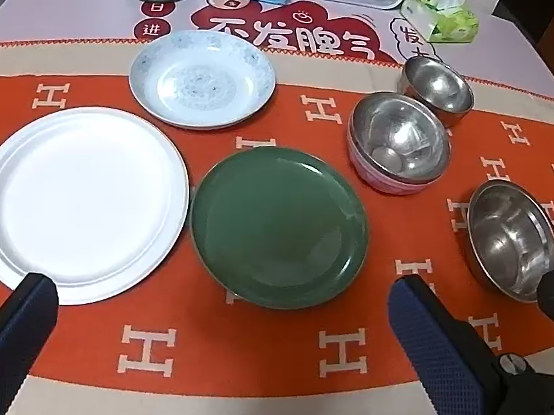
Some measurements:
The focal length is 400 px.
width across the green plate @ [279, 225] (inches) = 6.9
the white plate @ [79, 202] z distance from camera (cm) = 38.4
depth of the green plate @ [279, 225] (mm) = 385
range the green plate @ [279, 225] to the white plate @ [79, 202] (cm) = 20.2
